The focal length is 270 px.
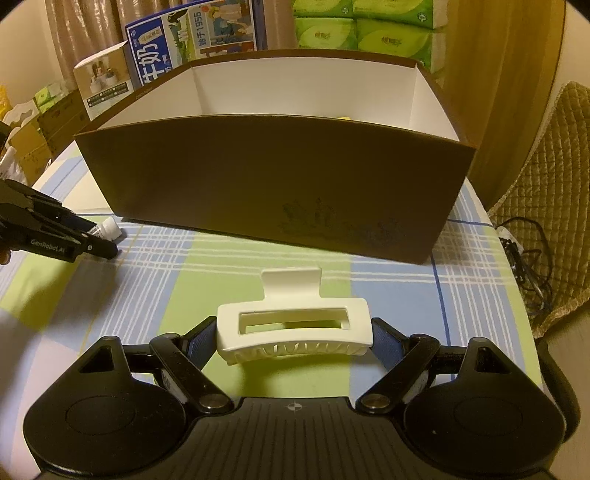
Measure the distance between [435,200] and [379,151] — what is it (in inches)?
2.04

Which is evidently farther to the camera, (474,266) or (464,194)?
(464,194)

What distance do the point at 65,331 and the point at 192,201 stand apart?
0.18 metres

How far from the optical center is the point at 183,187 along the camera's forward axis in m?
0.22

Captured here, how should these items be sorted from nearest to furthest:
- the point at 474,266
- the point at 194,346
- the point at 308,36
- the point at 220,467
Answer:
the point at 220,467 → the point at 194,346 → the point at 474,266 → the point at 308,36

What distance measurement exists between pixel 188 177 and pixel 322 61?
0.25m

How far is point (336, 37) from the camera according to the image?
360 mm

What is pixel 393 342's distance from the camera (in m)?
0.11

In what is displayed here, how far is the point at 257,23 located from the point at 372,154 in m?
0.44

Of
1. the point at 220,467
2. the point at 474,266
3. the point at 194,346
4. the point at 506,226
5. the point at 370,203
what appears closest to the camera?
the point at 220,467

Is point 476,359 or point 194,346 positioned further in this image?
point 194,346

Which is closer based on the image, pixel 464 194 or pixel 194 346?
pixel 194 346

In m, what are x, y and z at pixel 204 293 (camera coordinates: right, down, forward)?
(-0.071, 0.031, 0.217)

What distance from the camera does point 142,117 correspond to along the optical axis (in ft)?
0.92

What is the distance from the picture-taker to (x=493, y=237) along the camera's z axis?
23.3cm

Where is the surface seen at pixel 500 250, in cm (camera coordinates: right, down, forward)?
(21.2, -0.6, 22.3)

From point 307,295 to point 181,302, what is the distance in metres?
0.12

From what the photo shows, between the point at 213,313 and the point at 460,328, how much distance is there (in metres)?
0.19

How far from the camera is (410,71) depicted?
0.28 meters

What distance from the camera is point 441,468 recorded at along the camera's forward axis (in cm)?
3.3

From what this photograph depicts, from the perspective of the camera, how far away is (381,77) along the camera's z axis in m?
0.30

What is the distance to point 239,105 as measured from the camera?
1.272ft

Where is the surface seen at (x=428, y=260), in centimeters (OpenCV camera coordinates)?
(11.9, 0.4, 22.2)
